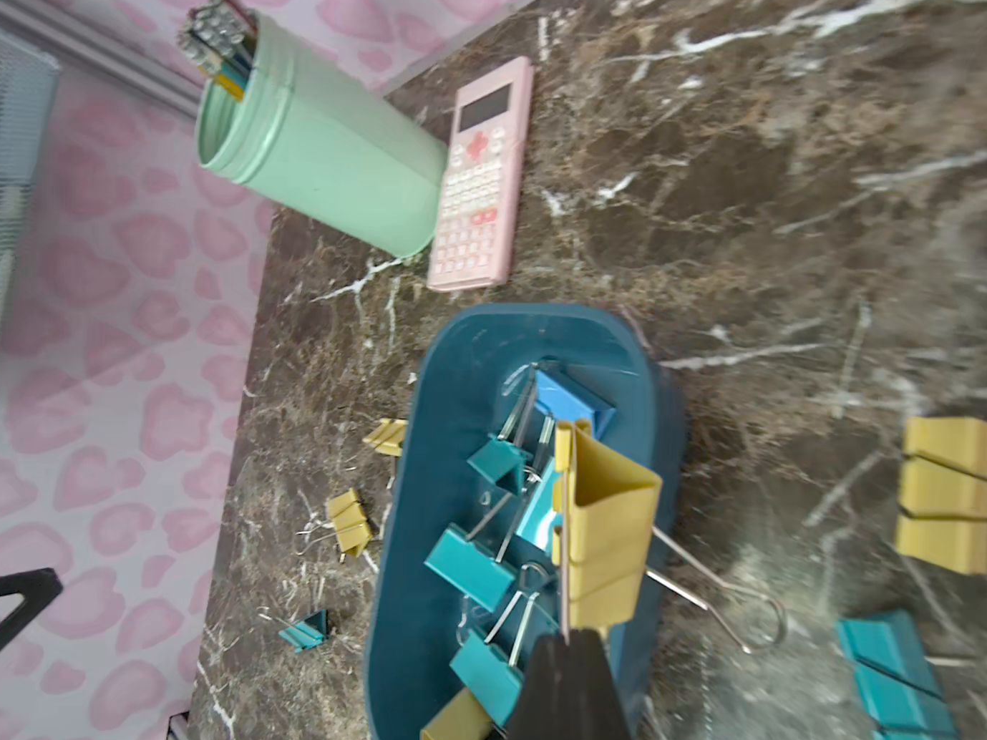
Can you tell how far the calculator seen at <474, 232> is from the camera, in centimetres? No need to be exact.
approximately 36 centimetres
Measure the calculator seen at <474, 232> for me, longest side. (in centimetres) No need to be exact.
approximately 16 centimetres
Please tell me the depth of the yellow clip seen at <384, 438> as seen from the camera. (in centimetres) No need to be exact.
approximately 39 centimetres
